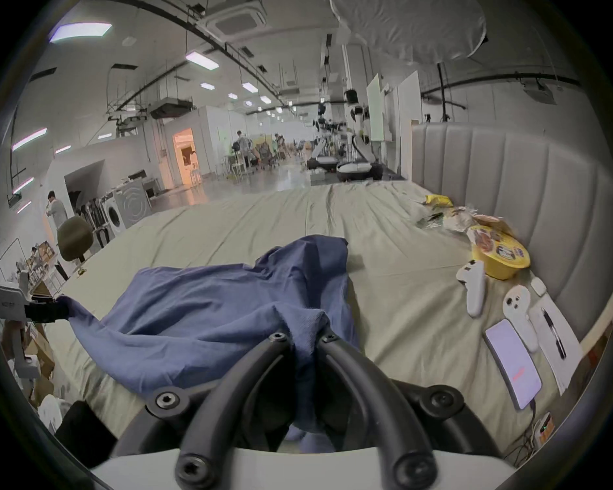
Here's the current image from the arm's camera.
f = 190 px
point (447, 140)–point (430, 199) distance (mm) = 273
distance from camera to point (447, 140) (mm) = 527
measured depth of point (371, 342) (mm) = 227
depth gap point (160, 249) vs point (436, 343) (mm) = 339
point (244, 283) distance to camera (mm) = 352
